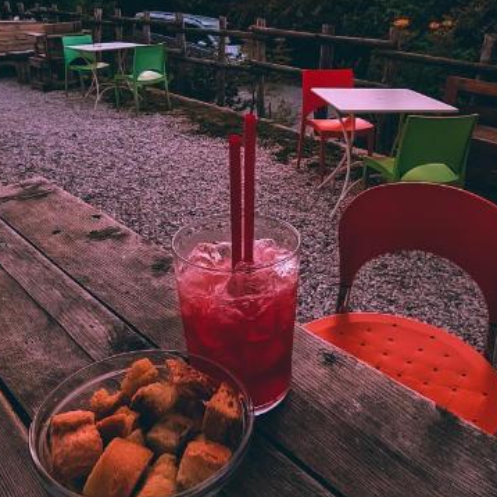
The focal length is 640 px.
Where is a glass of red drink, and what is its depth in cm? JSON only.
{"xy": [240, 304], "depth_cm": 40.0}
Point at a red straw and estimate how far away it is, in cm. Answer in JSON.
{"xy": [249, 186], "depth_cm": 39.2}
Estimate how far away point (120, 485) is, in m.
0.310
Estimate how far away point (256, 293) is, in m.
0.400
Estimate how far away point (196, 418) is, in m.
0.356
